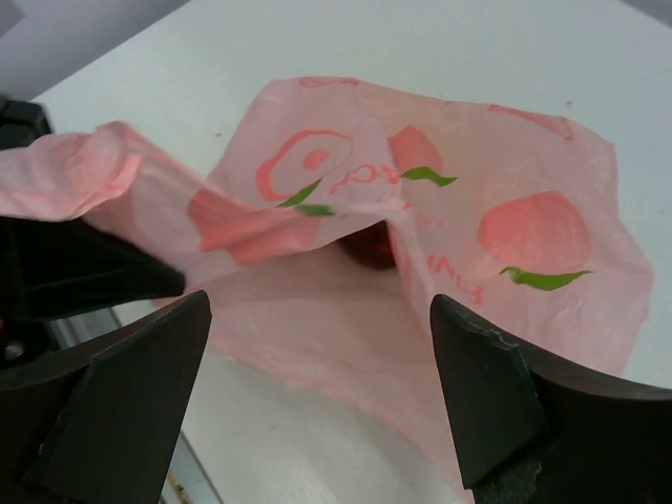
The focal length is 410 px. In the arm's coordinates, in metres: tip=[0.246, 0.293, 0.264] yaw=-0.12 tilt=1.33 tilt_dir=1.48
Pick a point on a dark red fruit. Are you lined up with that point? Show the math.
Dark red fruit: at (370, 244)
Where the gripper would land, going straight down: (360, 390)
Gap right in the image ≈ 0.013 m
Gap up in the image ≈ 0.143 m
Image right, in the arm's axes = (cos(yaw), sin(yaw)) = (cos(-0.12), sin(-0.12)) = (0.993, -0.120)
Image up, in the arm's axes = (-sin(yaw), cos(yaw)) = (0.120, 0.993)
Move = gap right · image right + gap up · image up = 0.013 · (0.993, -0.120) + 0.143 · (0.120, 0.993) = (0.030, 0.140) m
New position = tip + move = (0.246, 0.293) + (0.030, 0.140) = (0.276, 0.433) m
Length of the move = √(0.030² + 0.140²) = 0.143 m
Lined up (within 0.02 m)? 0.143 ≥ 0.02, so no
